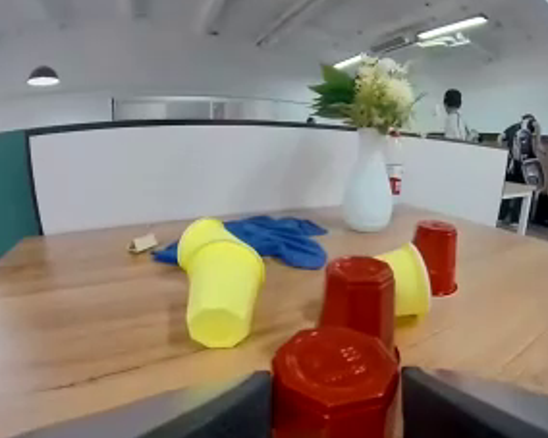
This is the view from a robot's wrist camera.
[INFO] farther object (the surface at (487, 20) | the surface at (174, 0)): The surface at (174, 0)
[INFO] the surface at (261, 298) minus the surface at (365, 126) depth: -0.198 m
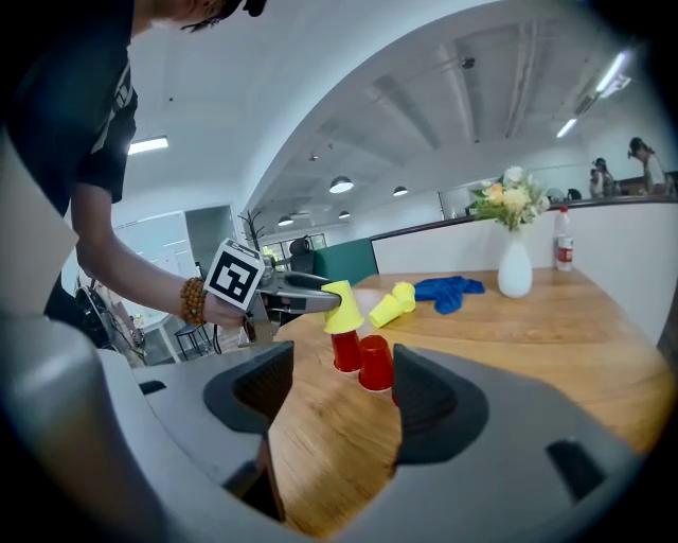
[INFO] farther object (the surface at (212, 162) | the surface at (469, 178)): The surface at (469, 178)
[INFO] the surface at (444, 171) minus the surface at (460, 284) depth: 3.613 m
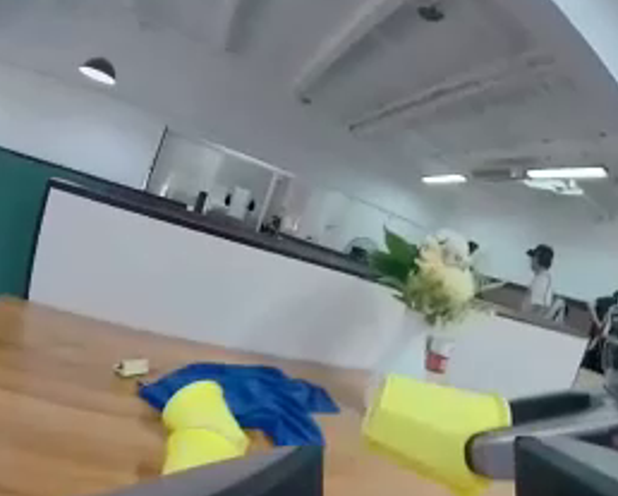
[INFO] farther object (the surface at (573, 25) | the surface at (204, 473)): The surface at (573, 25)
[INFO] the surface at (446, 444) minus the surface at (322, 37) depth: -3.958 m
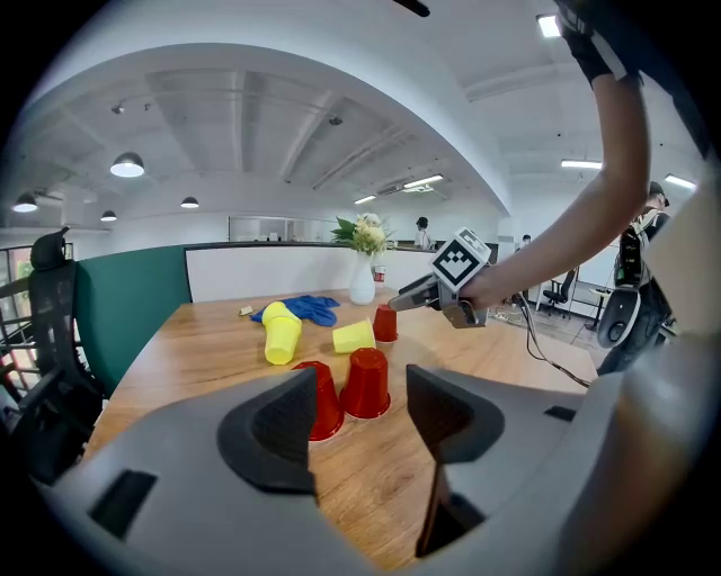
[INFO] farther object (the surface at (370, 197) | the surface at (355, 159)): The surface at (370, 197)
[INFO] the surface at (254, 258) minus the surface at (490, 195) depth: -1.687 m
